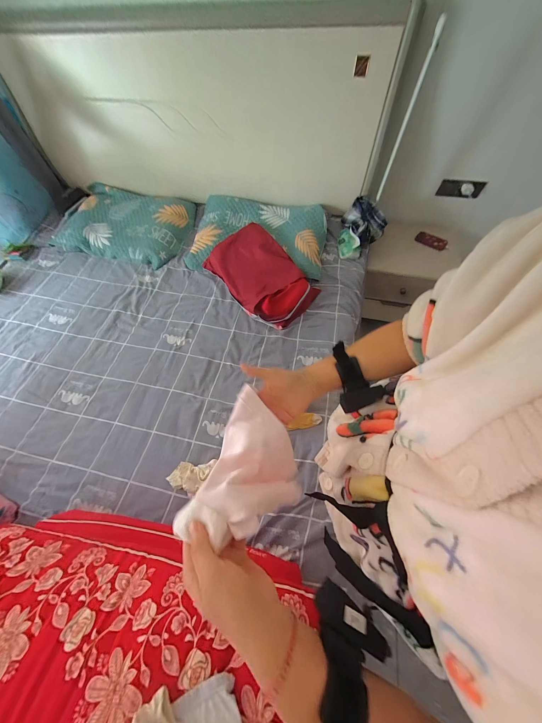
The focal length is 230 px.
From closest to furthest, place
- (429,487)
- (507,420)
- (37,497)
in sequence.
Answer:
(507,420)
(429,487)
(37,497)

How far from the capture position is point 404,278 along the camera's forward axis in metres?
1.18

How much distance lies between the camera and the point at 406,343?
1.121ft

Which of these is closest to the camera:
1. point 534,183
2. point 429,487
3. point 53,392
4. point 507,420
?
point 507,420

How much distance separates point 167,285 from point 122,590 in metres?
1.06

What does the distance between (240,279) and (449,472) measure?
1.02 metres

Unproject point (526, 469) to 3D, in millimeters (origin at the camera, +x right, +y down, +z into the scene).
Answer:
(140, 59, 125)

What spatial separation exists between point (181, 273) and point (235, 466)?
110.7cm

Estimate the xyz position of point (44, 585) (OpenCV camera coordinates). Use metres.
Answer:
(-0.385, 0.380, 0.388)

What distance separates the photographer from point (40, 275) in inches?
46.73

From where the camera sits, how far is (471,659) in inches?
5.75

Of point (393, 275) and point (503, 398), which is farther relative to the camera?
point (393, 275)

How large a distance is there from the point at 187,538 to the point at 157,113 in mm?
1507

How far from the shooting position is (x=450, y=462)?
193mm

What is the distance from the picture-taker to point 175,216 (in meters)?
1.20

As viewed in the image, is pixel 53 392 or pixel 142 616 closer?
pixel 142 616

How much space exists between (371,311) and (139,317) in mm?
1293

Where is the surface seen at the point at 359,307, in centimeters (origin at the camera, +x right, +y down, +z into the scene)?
(39.3, -24.2, 101.7)

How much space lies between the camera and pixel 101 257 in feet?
3.94

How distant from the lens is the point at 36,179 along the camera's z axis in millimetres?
1179

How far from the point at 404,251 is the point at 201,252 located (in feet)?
3.50

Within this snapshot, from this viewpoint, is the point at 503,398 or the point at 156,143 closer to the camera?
the point at 503,398

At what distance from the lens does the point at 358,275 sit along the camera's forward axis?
1093 millimetres
